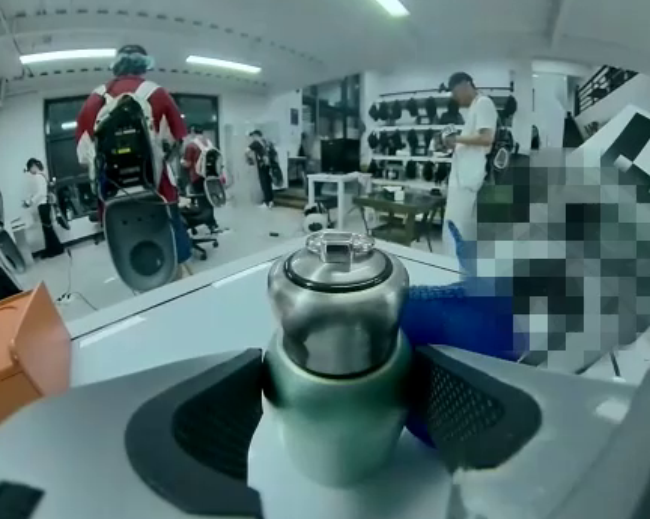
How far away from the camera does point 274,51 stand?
113.82 inches

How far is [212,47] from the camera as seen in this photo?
2.499 metres

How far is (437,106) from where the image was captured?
2324mm

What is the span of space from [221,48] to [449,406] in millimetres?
4545

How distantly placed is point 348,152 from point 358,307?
10.320ft

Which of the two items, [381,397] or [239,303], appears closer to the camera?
[381,397]

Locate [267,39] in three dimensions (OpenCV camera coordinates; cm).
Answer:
(-95.4, -328.1, 250.3)

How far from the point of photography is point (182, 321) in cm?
27.3

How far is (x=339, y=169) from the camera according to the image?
292.4 cm

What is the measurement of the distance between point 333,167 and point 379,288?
10.306 feet

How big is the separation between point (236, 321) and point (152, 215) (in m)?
1.001

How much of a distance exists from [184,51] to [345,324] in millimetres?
4659

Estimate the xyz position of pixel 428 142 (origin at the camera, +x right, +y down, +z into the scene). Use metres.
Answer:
(1.378, -1.564, 2.622)

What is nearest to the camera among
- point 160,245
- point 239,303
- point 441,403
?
point 441,403

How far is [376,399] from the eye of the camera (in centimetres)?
7.8

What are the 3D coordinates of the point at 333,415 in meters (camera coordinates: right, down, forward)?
(0.002, 0.059, 0.078)

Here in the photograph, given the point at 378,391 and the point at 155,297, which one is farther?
the point at 155,297

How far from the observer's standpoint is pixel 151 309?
0.293 metres

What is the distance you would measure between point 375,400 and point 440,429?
2.9 centimetres

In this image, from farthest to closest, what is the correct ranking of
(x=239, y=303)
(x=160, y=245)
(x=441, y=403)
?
1. (x=160, y=245)
2. (x=239, y=303)
3. (x=441, y=403)

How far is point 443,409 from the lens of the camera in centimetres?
7.2

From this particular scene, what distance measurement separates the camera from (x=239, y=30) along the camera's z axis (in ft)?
7.169

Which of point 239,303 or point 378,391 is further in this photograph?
point 239,303
